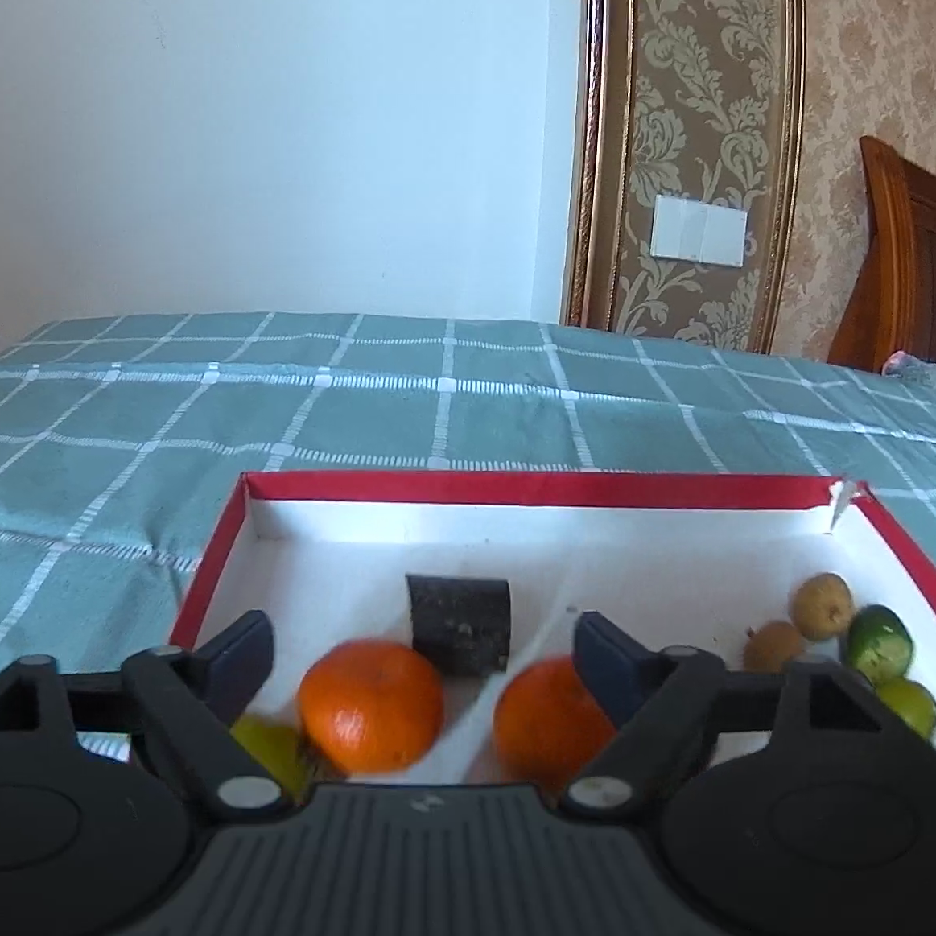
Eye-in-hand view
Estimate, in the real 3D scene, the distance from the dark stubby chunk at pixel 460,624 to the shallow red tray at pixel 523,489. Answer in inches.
3.7 inches

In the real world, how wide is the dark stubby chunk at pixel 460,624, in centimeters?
3.2 centimeters

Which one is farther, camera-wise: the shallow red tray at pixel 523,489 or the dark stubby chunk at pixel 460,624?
The shallow red tray

